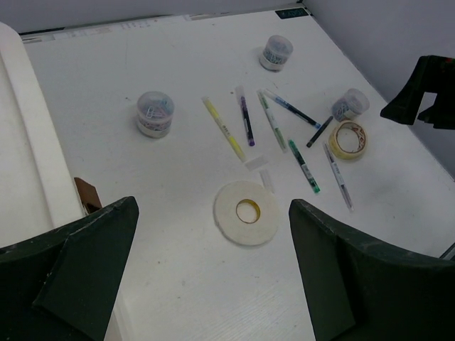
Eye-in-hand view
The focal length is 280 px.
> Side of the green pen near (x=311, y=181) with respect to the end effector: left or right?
right
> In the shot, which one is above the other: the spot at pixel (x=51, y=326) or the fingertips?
the fingertips
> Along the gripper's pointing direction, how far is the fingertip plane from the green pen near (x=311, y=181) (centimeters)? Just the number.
24
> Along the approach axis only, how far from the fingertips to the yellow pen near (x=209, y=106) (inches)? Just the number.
14
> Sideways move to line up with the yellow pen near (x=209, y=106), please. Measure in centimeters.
left by 2
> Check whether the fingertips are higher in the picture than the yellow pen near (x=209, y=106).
no
